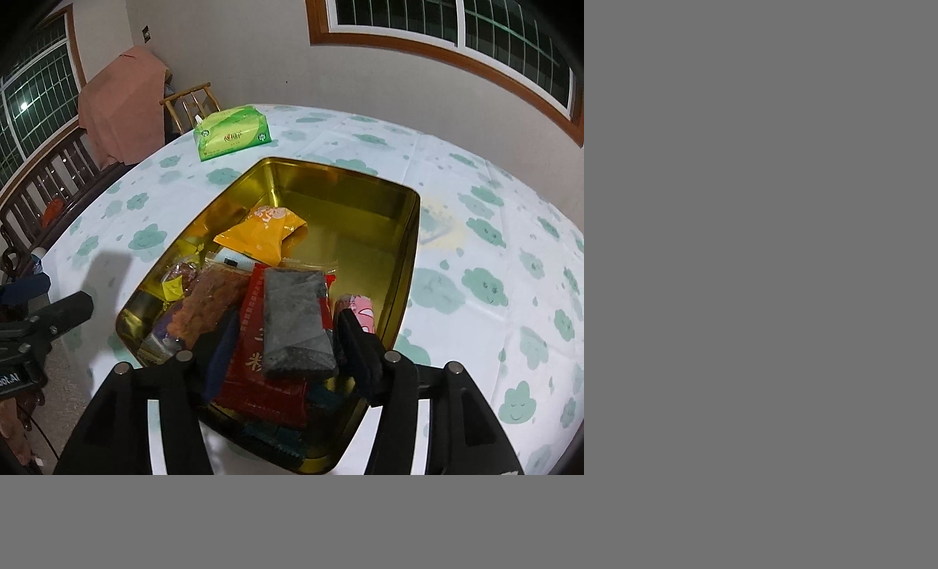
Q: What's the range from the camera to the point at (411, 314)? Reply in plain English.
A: Around 162 mm.
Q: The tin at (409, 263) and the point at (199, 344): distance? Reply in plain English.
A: Somewhere around 144 mm.
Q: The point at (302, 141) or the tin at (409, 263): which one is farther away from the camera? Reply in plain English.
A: I think the point at (302, 141).
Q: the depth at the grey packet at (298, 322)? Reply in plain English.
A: I'd estimate 108 mm.
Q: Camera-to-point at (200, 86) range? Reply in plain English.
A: Close to 1222 mm.
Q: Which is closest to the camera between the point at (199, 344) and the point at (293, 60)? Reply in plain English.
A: The point at (199, 344) is nearer the lens.
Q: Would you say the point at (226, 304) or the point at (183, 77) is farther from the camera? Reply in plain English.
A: It's the point at (183, 77).
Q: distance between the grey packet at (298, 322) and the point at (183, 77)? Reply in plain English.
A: That's roughly 2256 mm.
